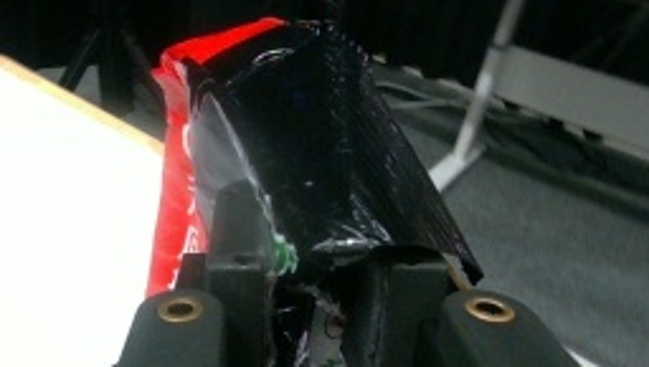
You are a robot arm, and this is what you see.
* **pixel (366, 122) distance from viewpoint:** 0.1 m
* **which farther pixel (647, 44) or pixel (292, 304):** pixel (647, 44)
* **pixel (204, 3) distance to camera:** 1.5 m
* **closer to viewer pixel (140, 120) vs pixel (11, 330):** pixel (11, 330)
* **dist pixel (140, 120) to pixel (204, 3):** 0.4 m
